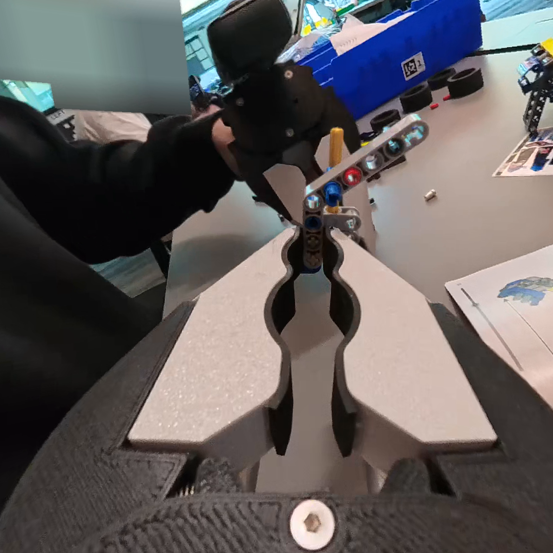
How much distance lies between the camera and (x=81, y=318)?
29.5 cm

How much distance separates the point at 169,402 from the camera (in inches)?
2.86

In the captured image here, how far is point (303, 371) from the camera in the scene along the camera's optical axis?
234 millimetres

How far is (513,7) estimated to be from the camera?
3.459 metres

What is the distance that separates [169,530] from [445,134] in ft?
1.481

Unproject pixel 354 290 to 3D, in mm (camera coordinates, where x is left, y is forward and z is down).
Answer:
(-21, 96, 3)

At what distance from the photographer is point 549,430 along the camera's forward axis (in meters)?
0.062

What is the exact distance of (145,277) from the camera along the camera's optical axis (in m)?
2.446

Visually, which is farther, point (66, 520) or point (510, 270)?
point (510, 270)

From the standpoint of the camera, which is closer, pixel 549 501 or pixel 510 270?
pixel 549 501

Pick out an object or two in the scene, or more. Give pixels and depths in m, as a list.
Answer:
- blue bin (412, 58): 0.590 m

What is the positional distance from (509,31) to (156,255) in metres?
1.011

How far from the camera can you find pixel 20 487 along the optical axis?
0.204 feet

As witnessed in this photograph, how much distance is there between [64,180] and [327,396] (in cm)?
34.5

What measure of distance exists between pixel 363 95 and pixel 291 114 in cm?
40.7

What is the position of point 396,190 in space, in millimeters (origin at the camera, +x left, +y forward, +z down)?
(-121, 356, -86)

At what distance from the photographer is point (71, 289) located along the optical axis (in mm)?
297
